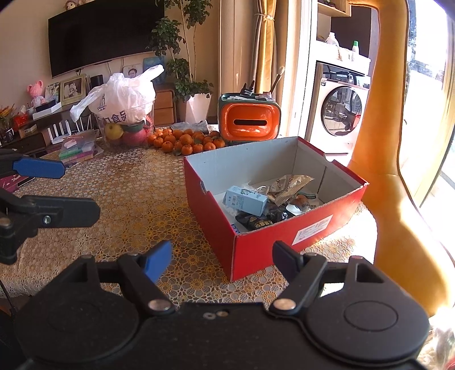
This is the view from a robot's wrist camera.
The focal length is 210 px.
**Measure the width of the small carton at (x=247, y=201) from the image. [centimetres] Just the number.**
4.0

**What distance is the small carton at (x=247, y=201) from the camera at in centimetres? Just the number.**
36.6

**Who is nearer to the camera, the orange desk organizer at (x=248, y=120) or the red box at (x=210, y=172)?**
red box

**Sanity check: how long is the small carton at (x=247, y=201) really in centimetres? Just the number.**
7.4

